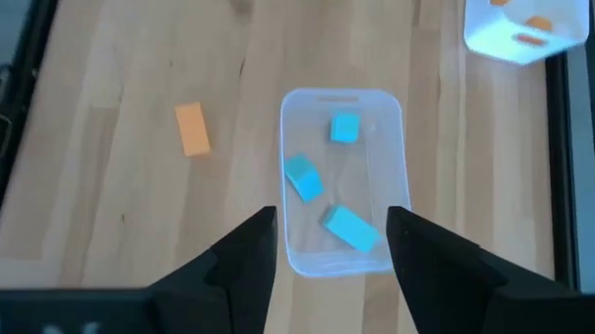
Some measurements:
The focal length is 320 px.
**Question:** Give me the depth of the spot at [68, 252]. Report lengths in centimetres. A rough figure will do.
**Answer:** about 35cm

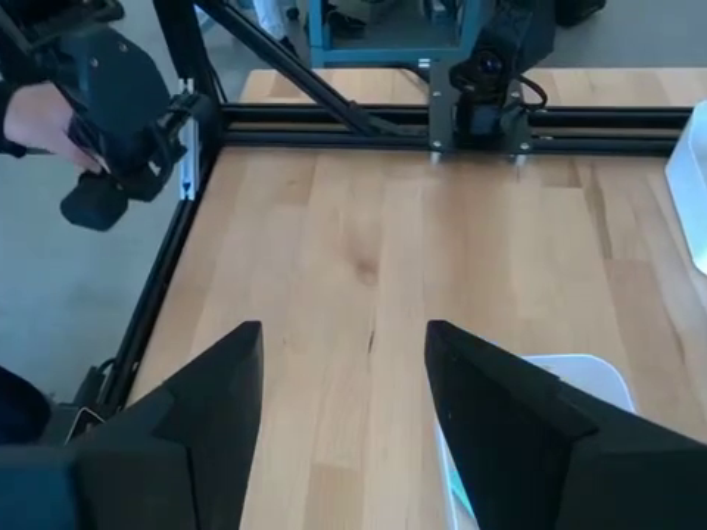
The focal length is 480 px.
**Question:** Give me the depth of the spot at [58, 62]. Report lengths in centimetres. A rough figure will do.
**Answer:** about 27cm

